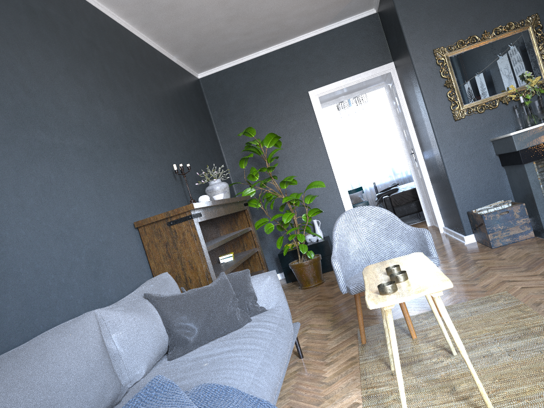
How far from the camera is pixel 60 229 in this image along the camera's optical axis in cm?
248

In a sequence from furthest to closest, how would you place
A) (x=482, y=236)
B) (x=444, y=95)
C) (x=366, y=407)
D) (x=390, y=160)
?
(x=390, y=160) → (x=444, y=95) → (x=482, y=236) → (x=366, y=407)

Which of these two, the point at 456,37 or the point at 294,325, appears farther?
the point at 456,37

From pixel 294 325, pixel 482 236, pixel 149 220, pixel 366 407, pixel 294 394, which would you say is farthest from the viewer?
pixel 482 236

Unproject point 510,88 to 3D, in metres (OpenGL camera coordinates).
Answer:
(2.41, 1.24, -4.76)

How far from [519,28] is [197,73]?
3.86 meters

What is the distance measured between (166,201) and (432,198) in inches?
141

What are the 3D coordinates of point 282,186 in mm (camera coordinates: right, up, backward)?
(121, 277, -5253)

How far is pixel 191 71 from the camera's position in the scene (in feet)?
20.2

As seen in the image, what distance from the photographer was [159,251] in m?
3.29

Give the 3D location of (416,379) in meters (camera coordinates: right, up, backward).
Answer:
(0.69, -0.80, -2.23)

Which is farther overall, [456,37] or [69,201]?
[456,37]

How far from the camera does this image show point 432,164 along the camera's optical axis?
18.2 feet

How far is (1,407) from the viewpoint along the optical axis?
52.9 inches

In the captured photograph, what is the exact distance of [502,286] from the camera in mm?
3198

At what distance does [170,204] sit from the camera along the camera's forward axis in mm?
4079

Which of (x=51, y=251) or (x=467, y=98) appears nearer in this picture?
(x=51, y=251)

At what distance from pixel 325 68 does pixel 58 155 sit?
14.1ft

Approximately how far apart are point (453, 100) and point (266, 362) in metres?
3.81

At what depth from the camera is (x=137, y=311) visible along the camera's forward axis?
2253 millimetres

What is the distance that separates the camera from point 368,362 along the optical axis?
261cm

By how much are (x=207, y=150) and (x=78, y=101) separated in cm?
276

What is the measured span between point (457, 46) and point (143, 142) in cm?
329
